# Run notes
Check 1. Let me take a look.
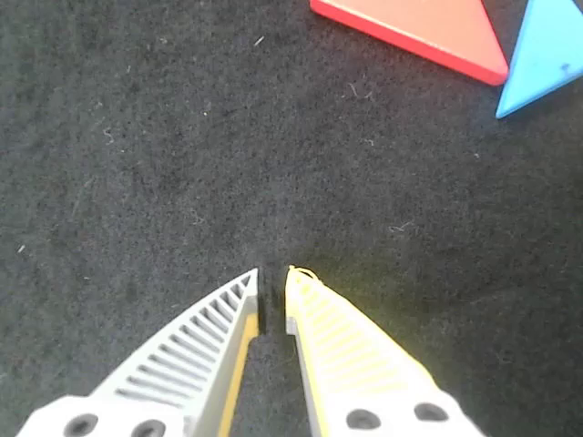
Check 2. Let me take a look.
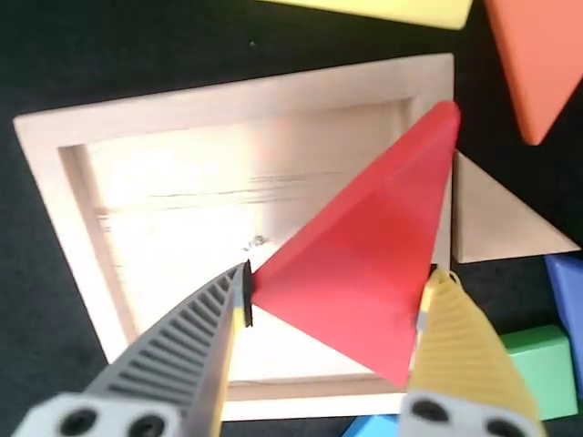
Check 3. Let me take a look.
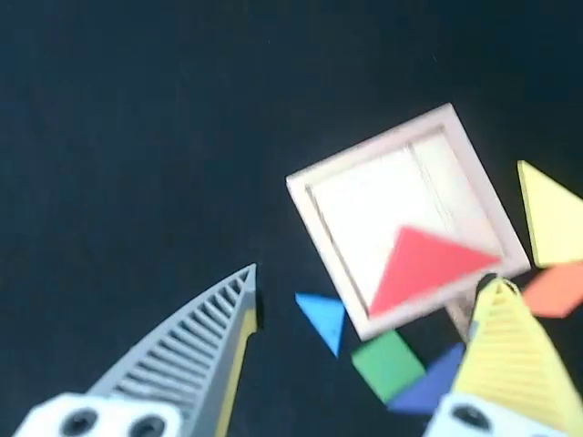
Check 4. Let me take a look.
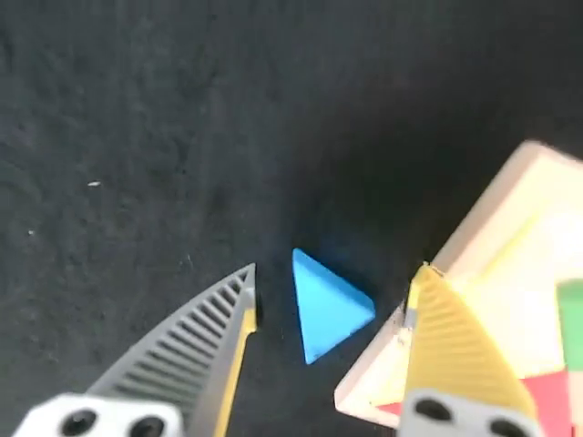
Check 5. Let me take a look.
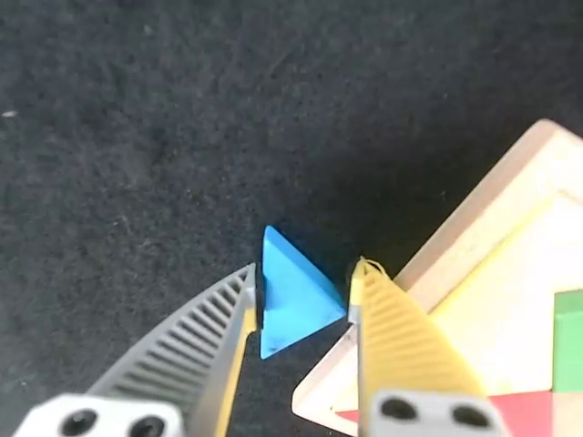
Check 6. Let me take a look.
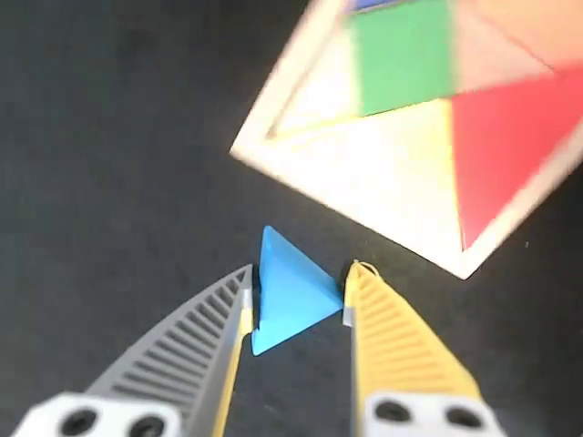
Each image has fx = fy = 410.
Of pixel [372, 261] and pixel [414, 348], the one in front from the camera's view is pixel [414, 348].
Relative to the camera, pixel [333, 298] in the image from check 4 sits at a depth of 126 millimetres.
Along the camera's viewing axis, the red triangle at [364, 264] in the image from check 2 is 106 millimetres out.
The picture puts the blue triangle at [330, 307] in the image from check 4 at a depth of 128 millimetres.
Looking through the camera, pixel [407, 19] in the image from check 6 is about 149 millimetres away.
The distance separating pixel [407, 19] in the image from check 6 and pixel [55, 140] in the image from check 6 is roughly 150 millimetres.
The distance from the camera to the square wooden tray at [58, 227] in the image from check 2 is 132 millimetres.
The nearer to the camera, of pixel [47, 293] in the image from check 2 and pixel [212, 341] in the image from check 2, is pixel [212, 341] in the image from check 2.
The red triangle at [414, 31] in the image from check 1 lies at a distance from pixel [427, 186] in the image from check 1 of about 49 millimetres.
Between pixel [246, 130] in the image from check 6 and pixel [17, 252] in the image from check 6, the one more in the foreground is pixel [246, 130] in the image from check 6.
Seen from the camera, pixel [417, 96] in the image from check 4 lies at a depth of 100 millimetres.
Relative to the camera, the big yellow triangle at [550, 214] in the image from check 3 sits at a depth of 275 millimetres.
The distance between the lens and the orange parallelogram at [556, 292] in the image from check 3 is 274 millimetres.
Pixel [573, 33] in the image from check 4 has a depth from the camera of 90 millimetres.
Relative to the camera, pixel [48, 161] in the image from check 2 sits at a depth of 123 millimetres.
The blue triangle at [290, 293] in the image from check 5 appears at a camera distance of 108 millimetres.
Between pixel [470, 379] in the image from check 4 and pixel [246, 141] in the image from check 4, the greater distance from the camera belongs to pixel [246, 141] in the image from check 4.
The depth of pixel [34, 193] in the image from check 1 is 156 millimetres.
